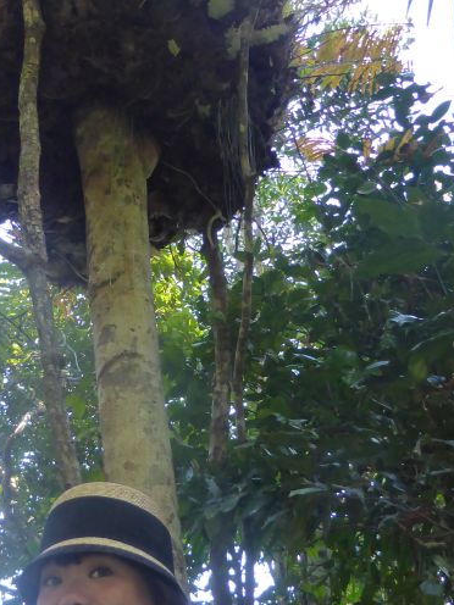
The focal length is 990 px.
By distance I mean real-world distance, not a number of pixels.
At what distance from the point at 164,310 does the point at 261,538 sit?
11.0 feet

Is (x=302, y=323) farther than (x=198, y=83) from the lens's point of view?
Yes

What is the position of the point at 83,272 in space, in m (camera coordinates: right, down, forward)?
(-0.51, -0.11, 3.47)

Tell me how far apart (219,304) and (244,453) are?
46 centimetres

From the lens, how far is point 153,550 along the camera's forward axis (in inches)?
66.8

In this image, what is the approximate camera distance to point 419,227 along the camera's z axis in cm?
240

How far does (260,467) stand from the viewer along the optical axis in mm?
2967

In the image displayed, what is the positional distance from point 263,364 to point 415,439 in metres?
0.62

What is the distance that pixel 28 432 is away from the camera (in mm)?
7537

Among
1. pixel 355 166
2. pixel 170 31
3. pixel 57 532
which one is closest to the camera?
pixel 57 532

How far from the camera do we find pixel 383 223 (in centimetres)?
237

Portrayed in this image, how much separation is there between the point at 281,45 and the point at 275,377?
3.47 ft

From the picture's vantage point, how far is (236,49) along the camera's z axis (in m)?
2.94

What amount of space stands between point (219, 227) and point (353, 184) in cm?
48

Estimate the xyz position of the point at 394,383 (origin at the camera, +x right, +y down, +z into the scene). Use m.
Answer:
(0.48, 0.23, 2.87)

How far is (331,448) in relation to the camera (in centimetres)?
300

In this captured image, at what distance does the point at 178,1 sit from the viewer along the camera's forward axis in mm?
2835

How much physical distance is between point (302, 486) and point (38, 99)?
4.61 ft

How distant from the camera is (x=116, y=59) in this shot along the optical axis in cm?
287

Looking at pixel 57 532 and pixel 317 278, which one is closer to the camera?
pixel 57 532

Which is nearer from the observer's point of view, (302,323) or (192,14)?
(192,14)

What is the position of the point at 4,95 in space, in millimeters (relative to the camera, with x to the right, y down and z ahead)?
(-659, -610, 2932)

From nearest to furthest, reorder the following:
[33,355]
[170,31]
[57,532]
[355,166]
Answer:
[57,532] → [170,31] → [355,166] → [33,355]
